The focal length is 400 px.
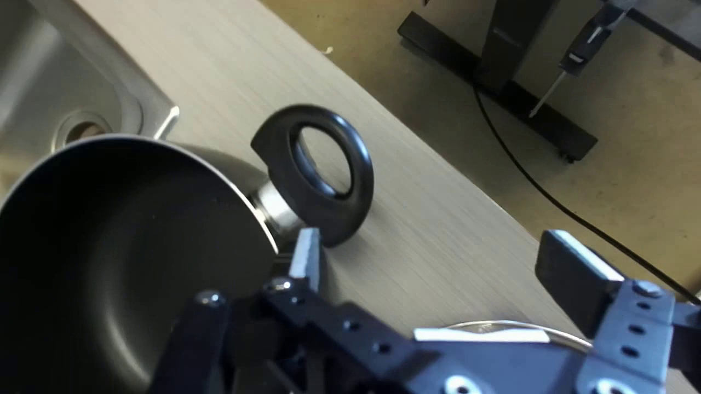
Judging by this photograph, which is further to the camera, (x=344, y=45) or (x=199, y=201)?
(x=344, y=45)

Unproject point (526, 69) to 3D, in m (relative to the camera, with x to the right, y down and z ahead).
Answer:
(0.536, -0.396, 1.235)

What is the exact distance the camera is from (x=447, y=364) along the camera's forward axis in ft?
0.253

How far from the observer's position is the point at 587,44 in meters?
0.376

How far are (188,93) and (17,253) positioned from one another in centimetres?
17.9

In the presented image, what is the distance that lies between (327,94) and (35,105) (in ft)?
1.816

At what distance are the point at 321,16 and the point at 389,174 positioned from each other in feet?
4.010

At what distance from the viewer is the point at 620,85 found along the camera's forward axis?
3.945 ft

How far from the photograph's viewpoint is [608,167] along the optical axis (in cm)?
121.8

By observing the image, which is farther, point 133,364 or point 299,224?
point 133,364

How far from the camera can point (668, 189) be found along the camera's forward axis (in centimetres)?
118.3

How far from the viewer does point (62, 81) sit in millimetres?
605

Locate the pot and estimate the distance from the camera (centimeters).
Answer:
(164,246), 35.1 centimeters

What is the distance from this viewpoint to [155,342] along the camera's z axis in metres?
0.355

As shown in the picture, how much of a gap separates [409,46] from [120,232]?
3.779ft

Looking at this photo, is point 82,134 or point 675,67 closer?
point 82,134

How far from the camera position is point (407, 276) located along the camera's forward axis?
1.021ft

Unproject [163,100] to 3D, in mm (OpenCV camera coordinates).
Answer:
(-170, -87, 362)
